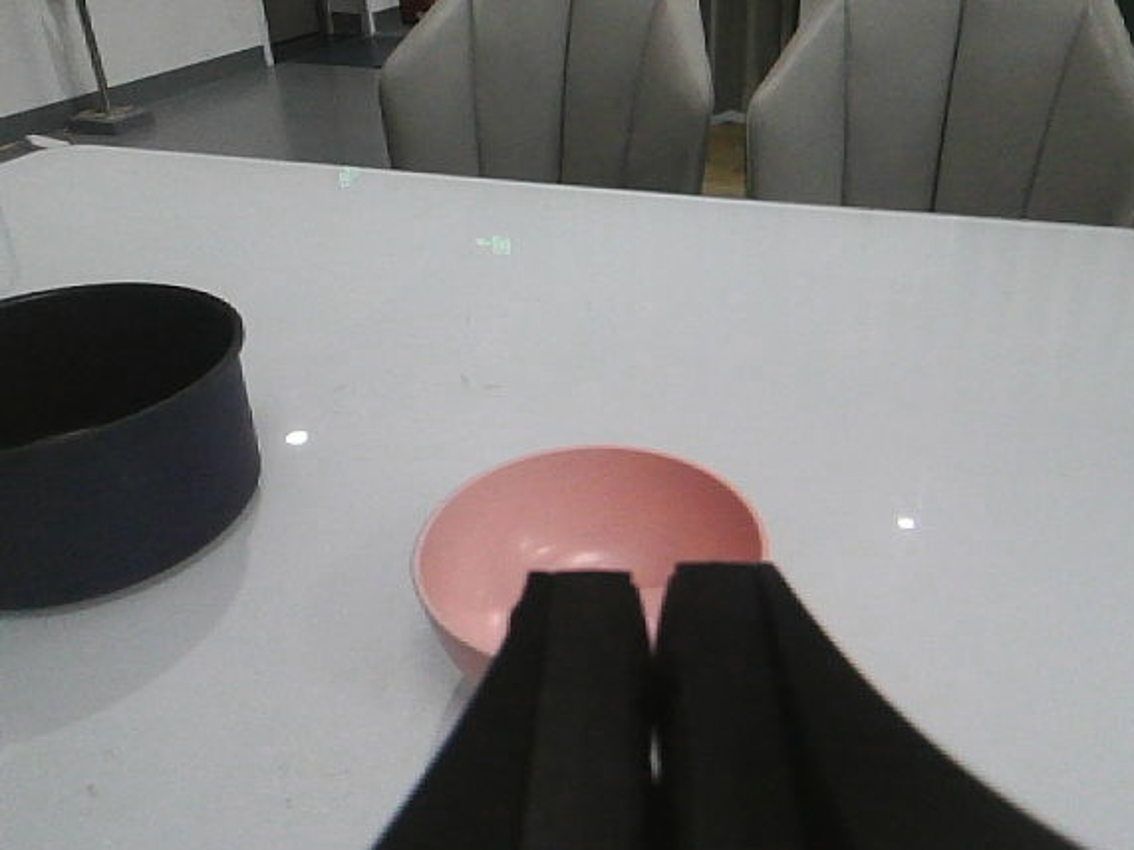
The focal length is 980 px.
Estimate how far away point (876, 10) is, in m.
1.22
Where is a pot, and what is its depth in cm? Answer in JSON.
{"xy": [112, 435], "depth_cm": 39.6}
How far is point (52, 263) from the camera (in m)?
0.78
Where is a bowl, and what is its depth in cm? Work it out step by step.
Position in the image: (596, 517)
Endpoints: (416, 589), (749, 506)
Size in the image = √((749 − 416)² + (589 − 506)²) = 343 px
Physical size ≈ 13.7 cm
Depth = focal length × physical size ÷ size in the image = 980 × 13.7 ÷ 343 = 39.1 cm
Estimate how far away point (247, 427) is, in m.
0.48
